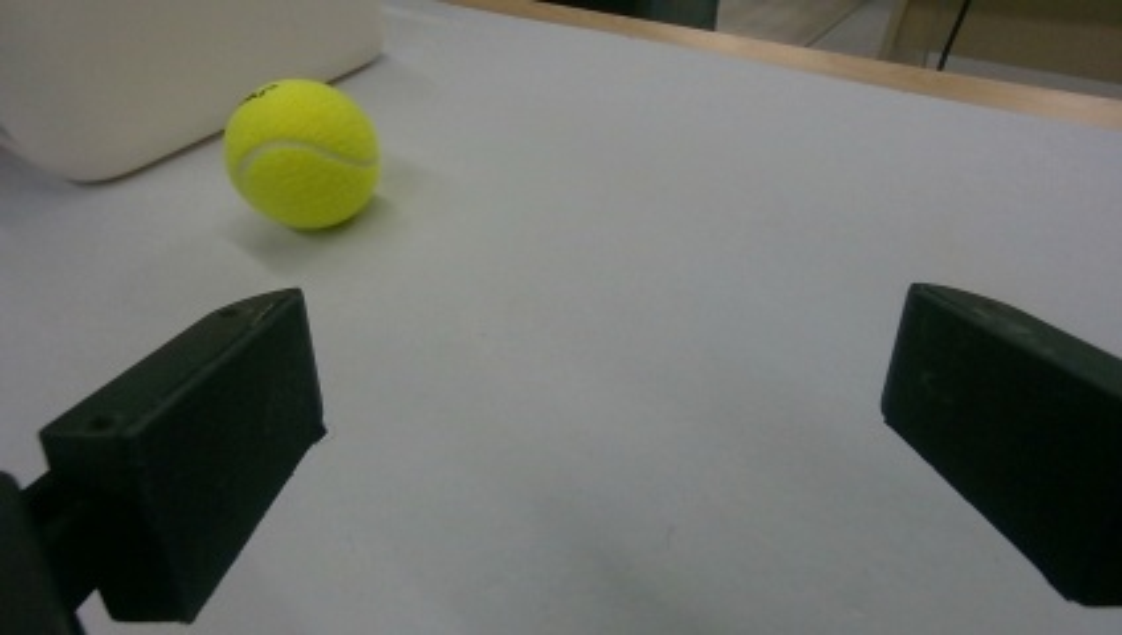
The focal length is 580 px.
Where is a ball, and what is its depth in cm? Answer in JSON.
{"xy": [302, 154], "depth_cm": 23.9}
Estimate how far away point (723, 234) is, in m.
0.260
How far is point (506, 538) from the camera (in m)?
0.163
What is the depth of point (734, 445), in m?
0.180
